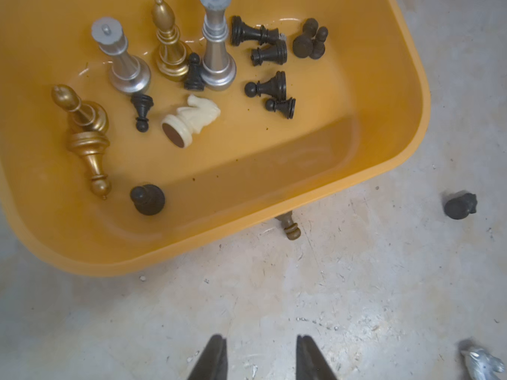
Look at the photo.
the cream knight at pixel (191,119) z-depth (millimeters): 182
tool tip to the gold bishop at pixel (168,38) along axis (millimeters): 134
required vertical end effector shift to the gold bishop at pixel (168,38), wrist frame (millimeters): up by 101
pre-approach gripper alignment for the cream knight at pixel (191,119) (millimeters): left by 44 / up by 53
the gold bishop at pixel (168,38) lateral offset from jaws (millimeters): left by 56
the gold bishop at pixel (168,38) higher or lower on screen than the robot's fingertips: higher
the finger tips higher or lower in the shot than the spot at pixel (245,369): higher
